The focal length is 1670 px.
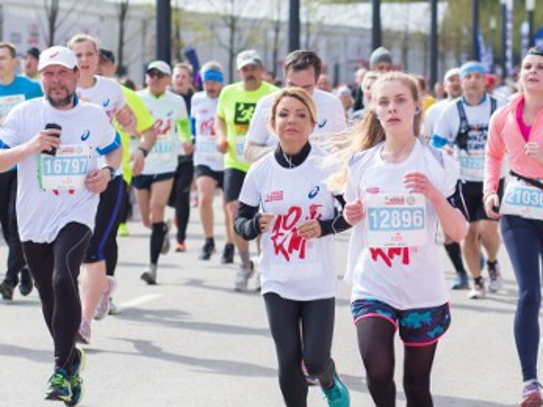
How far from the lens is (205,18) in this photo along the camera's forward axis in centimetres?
4395

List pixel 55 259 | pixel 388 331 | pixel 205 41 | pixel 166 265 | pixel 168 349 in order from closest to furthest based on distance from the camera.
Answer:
pixel 388 331 → pixel 55 259 → pixel 168 349 → pixel 166 265 → pixel 205 41

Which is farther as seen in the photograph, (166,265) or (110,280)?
(166,265)

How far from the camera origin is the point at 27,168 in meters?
8.86

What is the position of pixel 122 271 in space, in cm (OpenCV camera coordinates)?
(-136, 62, 1539)

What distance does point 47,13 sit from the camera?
31170 mm

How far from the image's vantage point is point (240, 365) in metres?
10.2

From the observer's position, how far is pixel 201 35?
44769 mm

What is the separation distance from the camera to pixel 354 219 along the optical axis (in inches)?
273

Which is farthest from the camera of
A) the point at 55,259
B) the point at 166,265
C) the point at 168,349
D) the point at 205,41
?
the point at 205,41

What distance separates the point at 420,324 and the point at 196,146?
9808 mm

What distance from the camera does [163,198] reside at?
50.0 ft

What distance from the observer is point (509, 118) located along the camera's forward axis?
9.08m

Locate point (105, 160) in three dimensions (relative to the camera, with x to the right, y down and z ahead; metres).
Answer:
(-0.91, -0.24, 9.20)

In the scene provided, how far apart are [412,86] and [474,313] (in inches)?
239

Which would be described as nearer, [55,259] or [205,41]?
[55,259]

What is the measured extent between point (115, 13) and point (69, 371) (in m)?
27.6

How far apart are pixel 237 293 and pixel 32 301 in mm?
1745

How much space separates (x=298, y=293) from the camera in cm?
739

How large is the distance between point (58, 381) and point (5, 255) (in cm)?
847

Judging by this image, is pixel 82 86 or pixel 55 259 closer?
pixel 55 259

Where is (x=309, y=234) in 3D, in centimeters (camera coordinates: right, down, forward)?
(16, 13, 720)

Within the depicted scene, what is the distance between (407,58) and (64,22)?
143 feet
